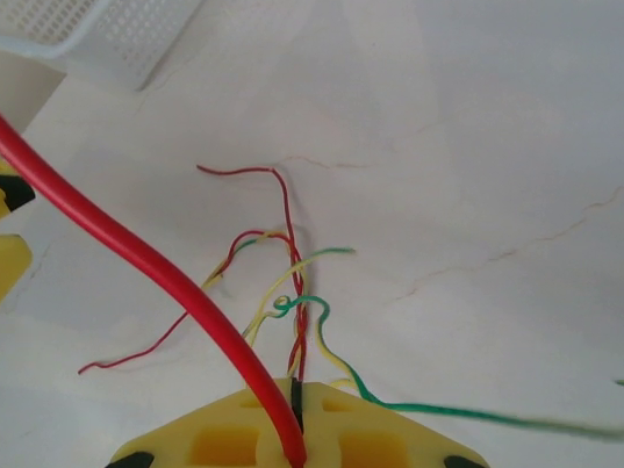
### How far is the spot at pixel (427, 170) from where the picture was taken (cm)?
33.4 cm

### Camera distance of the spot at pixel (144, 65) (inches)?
19.5 in

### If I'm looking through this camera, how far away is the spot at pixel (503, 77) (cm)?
34.2 cm

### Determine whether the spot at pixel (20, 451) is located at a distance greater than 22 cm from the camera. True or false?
true

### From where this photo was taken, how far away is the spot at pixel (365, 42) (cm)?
41.1 cm

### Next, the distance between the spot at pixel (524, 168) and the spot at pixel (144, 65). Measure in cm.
40.0 cm

